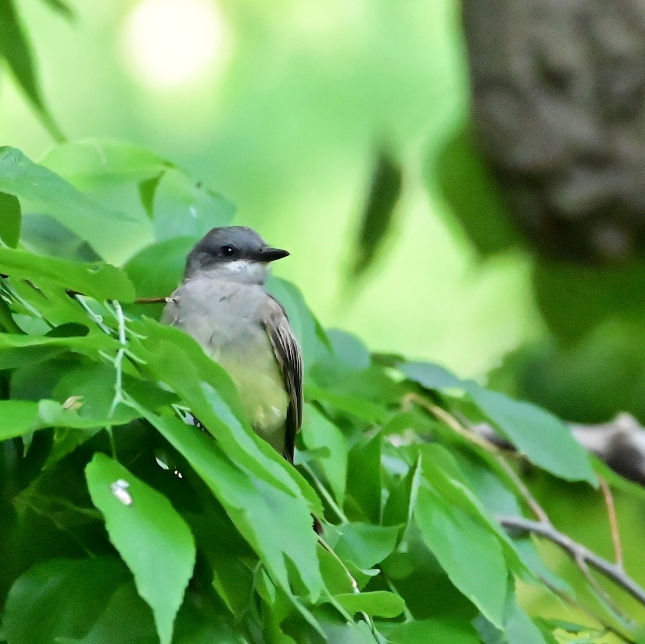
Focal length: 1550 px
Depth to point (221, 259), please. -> about 0.735 meters
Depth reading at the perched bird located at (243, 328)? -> about 0.671 meters
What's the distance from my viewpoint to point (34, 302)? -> about 0.502 meters
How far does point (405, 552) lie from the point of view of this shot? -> about 0.568 meters
